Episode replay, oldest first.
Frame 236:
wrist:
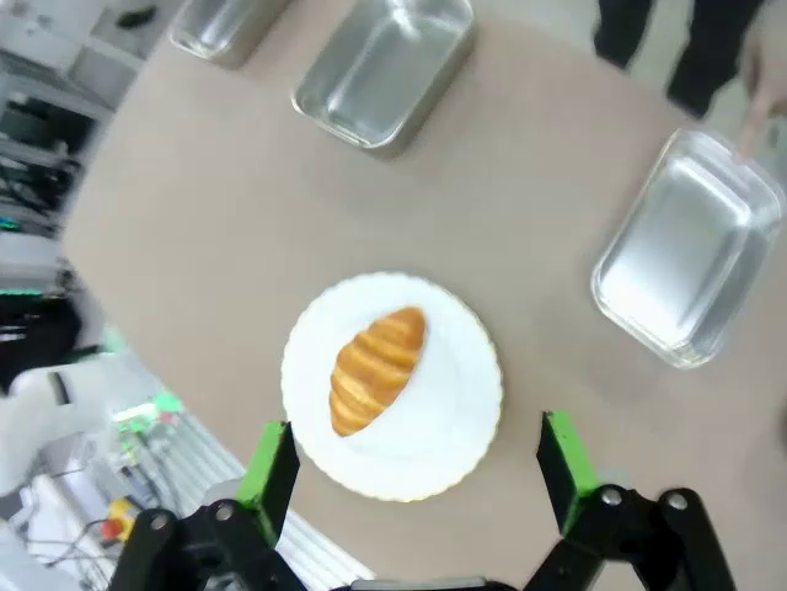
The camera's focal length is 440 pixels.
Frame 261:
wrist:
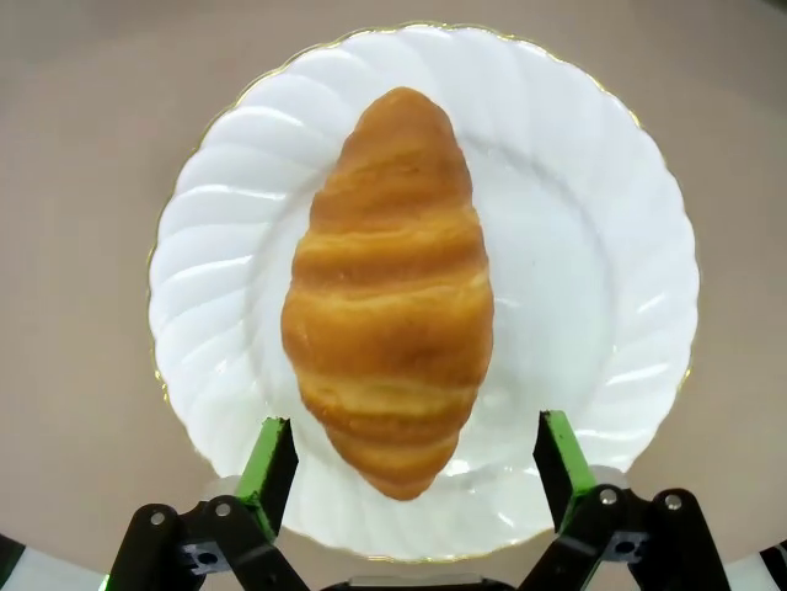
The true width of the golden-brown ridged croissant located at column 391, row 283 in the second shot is 2.6 inches.
